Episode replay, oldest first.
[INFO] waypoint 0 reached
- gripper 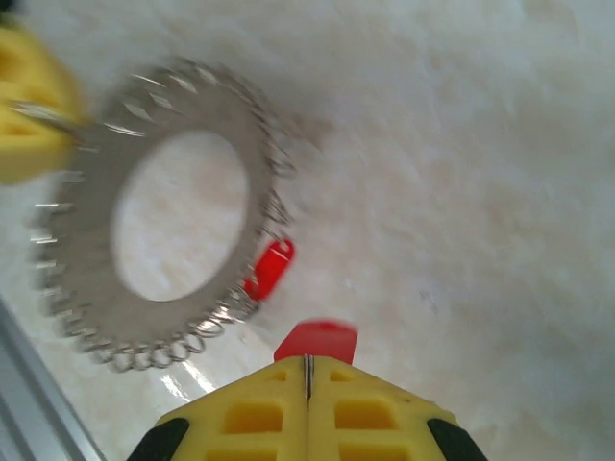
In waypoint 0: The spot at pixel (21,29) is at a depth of 117 mm.
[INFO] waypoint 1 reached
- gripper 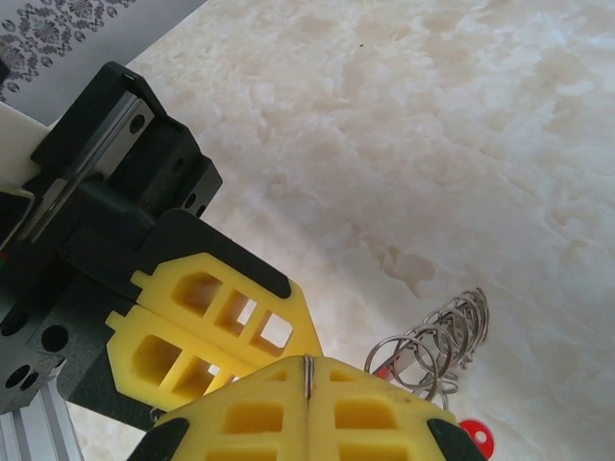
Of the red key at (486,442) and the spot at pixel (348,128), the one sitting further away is the spot at pixel (348,128).
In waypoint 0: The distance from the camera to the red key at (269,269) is 266 mm.
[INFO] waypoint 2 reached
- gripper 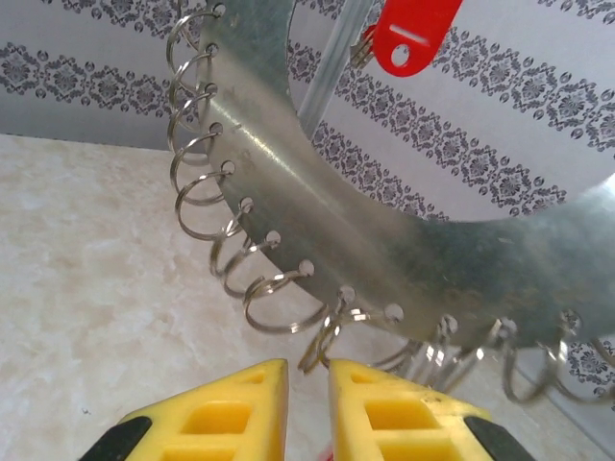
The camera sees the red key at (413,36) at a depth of 110 mm.
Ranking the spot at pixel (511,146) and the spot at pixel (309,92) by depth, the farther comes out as the spot at pixel (309,92).
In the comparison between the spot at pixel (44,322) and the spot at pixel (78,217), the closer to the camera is the spot at pixel (44,322).
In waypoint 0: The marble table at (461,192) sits 250 mm from the camera.
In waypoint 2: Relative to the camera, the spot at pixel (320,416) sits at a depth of 356 mm.
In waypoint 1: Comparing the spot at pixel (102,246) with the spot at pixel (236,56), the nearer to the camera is the spot at pixel (102,246).
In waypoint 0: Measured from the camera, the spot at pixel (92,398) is 274 mm away.
